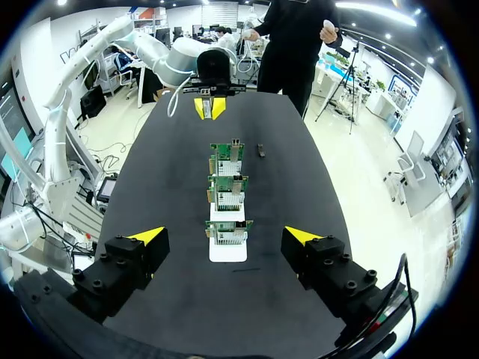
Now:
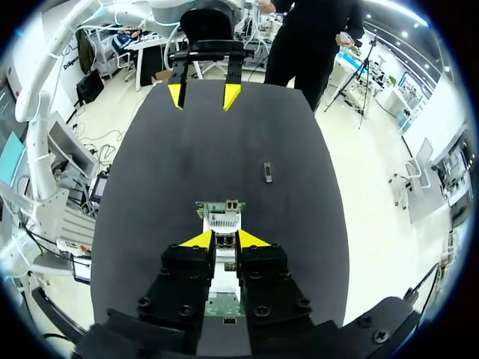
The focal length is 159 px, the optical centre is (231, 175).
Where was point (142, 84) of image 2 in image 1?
[143, 101]
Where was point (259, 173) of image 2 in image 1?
[254, 150]
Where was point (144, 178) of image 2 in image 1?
[160, 157]
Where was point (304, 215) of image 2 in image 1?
[295, 180]
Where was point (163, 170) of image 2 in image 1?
[177, 151]
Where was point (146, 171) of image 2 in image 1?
[162, 153]
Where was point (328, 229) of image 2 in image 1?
[319, 191]
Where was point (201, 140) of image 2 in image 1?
[207, 131]
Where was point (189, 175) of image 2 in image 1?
[199, 153]
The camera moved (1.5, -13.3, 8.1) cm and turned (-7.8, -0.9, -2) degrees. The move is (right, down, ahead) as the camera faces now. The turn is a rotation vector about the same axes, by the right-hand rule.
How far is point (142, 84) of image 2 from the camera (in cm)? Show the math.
Same point in image 1: (143, 101)
Lens distortion: too large to triangulate
Depth ≈ 189.3 cm
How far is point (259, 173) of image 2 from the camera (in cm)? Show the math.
Same point in image 1: (254, 150)
Lens distortion: small
Without the rotation = (254, 150) rotated by (7.8, 0.9, 2) degrees = (259, 128)
Disparity in y = 128 - 173 = -45 px
Pixels from centre = 128 - 175 = -47 px
Depth = (focal length * move down - pixels from centre * move ahead) / disparity = (159 * (-13.3) - (-47) * 8.1) / (-45) = (-2114.7 - (-380.7)) / (-45) = -1734 / (-45) = 38.5 cm
